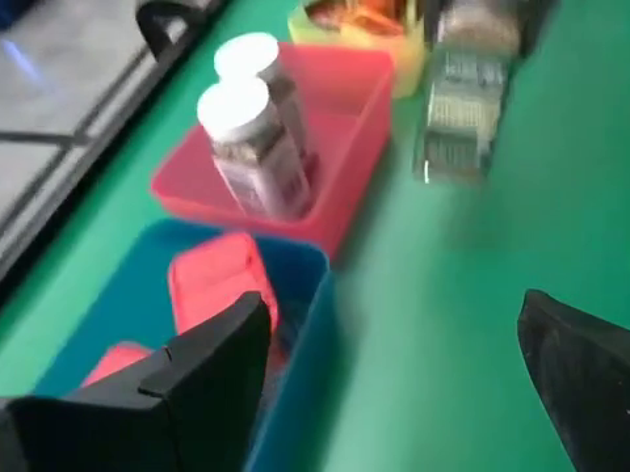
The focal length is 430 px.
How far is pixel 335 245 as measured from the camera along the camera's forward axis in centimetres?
32.5

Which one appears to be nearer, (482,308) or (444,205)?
(482,308)

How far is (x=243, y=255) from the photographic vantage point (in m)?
0.23

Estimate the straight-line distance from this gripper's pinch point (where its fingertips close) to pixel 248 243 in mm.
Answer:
143

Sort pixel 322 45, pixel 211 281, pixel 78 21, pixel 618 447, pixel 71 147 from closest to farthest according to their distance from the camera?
pixel 618 447 → pixel 211 281 → pixel 322 45 → pixel 71 147 → pixel 78 21

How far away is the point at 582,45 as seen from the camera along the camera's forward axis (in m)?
0.45

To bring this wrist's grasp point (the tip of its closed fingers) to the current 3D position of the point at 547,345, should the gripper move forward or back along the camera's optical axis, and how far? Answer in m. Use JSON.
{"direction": "back", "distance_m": 0.021}

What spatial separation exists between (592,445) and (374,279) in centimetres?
23.3

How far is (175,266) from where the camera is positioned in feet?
0.78

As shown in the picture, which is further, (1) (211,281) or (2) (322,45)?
(2) (322,45)

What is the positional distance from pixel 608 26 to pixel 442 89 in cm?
40.2

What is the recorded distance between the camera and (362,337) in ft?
0.93

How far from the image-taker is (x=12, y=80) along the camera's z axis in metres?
2.75

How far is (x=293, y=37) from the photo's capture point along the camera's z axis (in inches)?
16.68

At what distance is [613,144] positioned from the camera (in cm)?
34.6

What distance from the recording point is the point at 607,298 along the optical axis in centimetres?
25.9

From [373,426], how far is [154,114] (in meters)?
0.43

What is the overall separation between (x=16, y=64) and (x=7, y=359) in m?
3.24

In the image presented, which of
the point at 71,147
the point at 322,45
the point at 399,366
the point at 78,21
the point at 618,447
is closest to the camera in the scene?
the point at 618,447

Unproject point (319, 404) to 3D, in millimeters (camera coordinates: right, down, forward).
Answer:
(3, 105, 264)

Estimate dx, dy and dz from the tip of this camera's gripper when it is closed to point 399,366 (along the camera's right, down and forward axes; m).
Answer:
(0.034, 0.063, 0.158)

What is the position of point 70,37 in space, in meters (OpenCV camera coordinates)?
(-1.620, -1.325, 2.991)

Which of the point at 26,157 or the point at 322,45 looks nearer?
the point at 322,45

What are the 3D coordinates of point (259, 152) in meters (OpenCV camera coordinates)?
(-0.035, -0.053, 0.278)

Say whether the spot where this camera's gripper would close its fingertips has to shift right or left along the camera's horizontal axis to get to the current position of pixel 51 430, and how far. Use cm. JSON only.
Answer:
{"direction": "left", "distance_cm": 4.4}

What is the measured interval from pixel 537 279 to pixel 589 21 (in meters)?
0.38

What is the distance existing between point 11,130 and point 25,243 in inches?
96.88
